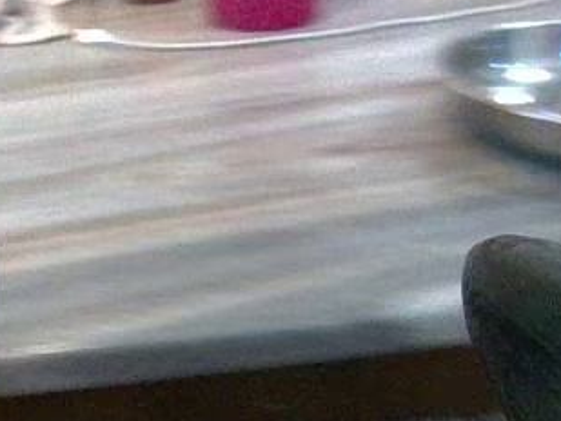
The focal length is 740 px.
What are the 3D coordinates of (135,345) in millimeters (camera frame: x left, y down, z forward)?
(45, 42, 222)

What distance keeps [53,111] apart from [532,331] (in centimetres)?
33.9

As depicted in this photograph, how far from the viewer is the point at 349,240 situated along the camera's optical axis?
0.891ft

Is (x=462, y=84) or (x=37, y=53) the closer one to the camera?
(x=462, y=84)

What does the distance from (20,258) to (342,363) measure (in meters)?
0.119

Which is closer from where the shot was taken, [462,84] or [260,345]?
[260,345]

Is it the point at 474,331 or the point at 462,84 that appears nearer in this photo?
the point at 474,331

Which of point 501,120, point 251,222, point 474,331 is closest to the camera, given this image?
point 474,331

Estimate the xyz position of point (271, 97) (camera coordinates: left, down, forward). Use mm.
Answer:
(6, -61, 401)

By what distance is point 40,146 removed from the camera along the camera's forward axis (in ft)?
1.132

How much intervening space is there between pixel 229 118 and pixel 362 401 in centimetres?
17.4

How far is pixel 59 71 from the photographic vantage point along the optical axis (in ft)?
1.461

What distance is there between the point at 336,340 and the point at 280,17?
33.1 centimetres

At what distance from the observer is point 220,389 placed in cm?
23.6

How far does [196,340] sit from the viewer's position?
0.738 feet

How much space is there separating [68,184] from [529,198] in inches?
7.40

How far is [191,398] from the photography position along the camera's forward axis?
0.774 feet

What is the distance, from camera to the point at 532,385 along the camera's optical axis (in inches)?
3.50

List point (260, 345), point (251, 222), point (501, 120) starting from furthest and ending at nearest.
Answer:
1. point (501, 120)
2. point (251, 222)
3. point (260, 345)

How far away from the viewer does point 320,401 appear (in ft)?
0.813

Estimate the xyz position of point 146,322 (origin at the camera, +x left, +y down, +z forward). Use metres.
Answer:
(0.043, 0.036, 0.229)

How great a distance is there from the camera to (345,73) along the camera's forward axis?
435 millimetres

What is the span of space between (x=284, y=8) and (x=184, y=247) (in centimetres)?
29.4
